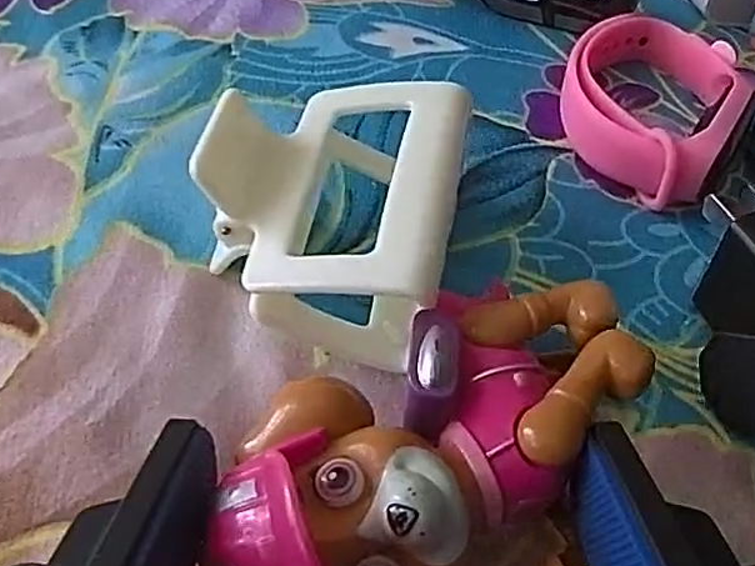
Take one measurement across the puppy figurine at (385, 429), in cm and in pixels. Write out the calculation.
True span ≈ 3.9 cm
Edges: (314, 377), (516, 524)
Span in the image = √((516 − 314)² + (524 − 377)²) = 250 px
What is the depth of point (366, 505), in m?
0.102
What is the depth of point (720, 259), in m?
0.146
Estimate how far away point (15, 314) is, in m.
0.147
